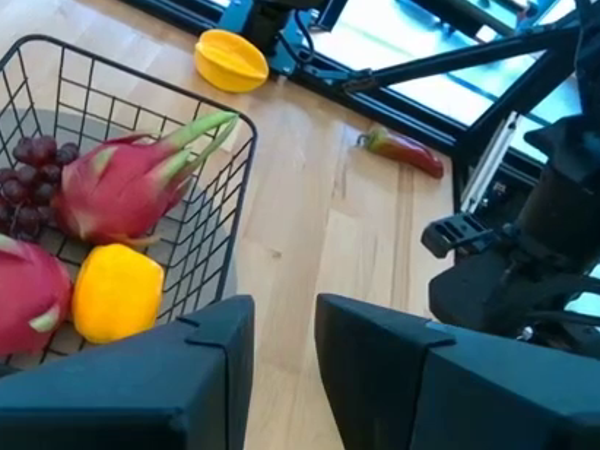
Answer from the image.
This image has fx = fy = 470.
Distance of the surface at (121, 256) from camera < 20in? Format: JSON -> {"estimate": true}
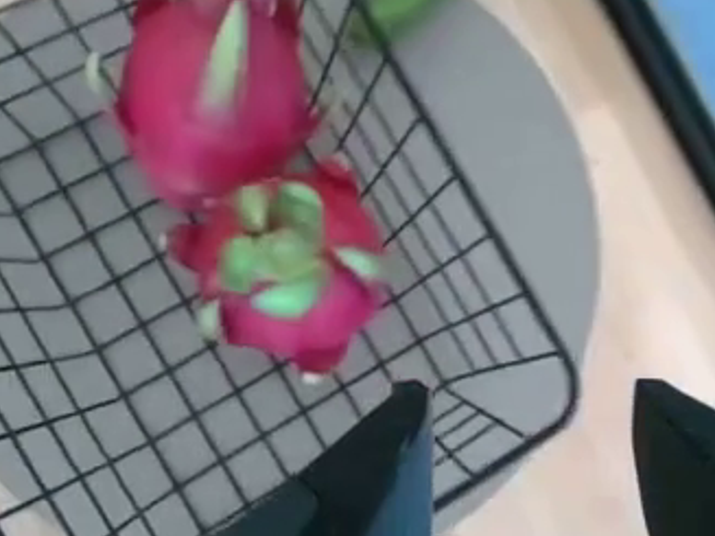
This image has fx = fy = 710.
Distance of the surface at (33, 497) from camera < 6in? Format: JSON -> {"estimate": false}
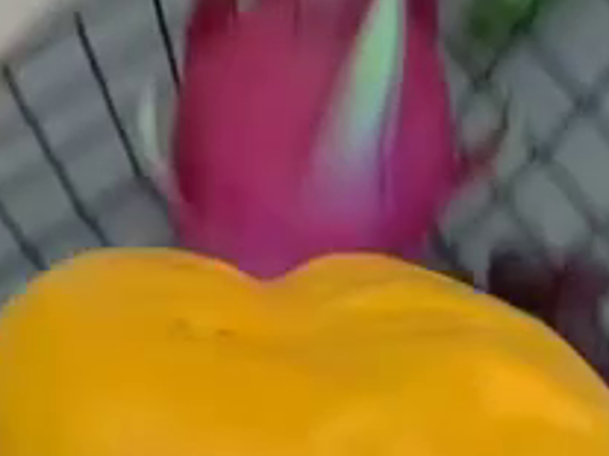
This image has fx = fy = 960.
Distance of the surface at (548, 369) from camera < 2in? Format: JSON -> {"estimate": false}
